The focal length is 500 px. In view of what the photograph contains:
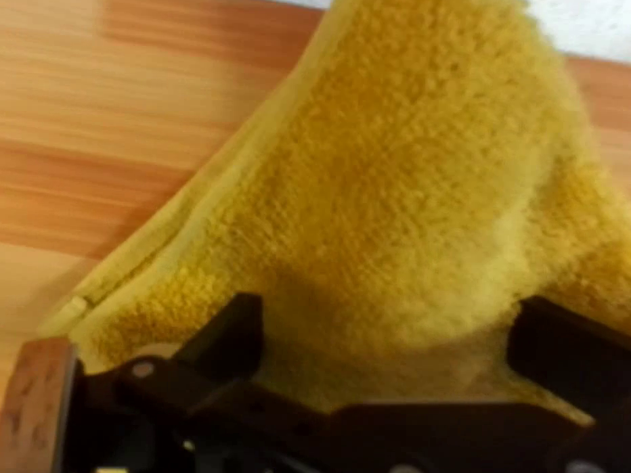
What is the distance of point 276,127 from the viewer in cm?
12.4

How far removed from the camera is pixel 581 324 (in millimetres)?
121

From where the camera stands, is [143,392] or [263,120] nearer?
[143,392]

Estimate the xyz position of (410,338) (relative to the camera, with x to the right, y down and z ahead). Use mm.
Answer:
(25, 27, 132)

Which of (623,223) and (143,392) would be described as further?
(623,223)

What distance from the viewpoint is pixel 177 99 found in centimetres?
12.8

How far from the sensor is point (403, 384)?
0.138 metres

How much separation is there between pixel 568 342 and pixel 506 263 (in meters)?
0.023

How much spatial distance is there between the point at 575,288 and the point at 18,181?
15.3cm

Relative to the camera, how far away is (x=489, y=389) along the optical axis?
0.141 metres

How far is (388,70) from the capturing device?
0.381 feet

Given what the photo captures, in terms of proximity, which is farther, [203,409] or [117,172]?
[117,172]

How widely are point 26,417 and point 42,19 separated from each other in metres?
0.096

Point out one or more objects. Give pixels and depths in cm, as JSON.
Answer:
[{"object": "towel", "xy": [406, 168], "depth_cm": 12.1}, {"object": "counter", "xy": [1, 120], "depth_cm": 13.1}]

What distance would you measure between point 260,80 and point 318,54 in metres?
0.017

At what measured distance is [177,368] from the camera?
100 millimetres

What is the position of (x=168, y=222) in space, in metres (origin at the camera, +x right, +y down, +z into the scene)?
(-0.040, -0.004, 0.133)

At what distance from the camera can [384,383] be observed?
0.453 ft
